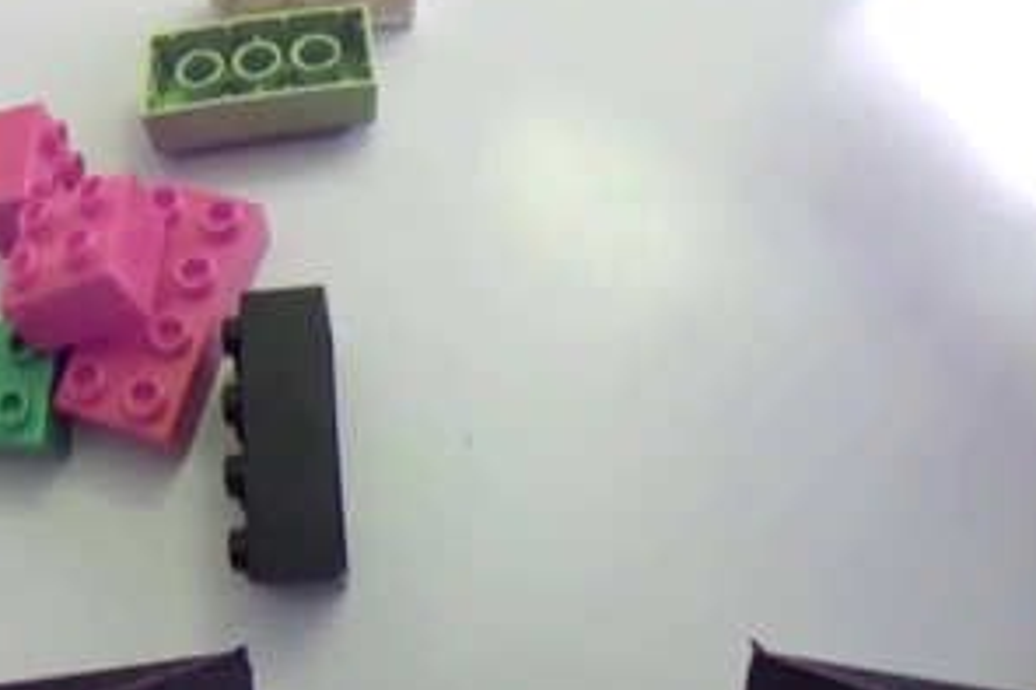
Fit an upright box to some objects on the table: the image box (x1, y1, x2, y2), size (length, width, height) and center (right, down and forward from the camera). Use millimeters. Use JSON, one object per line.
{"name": "green toy brick", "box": [144, 7, 378, 154], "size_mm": [64, 43, 23], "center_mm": [-71, -75, 207]}

